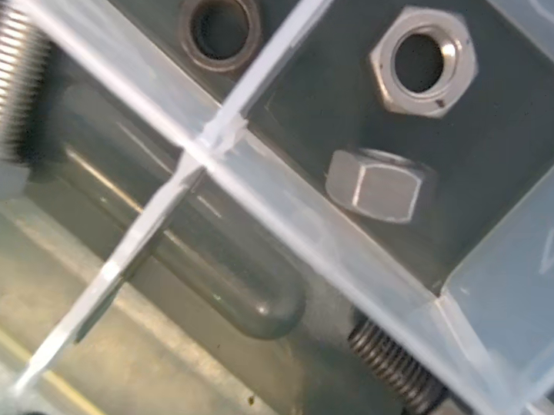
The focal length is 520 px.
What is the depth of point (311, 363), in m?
0.155
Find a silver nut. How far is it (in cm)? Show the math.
Position in the image: (437, 94)
Edge pixels: (368, 54), (477, 69)
Span in pixels = sqrt((477 - 368)**2 + (69 - 54)**2) = 110 px
True span ~ 2.6 cm
Distance from the camera = focal length * true span / span in pixels = 520 * 2.6 / 110 = 12.3 cm
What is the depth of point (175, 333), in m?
0.156
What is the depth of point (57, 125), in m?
0.147
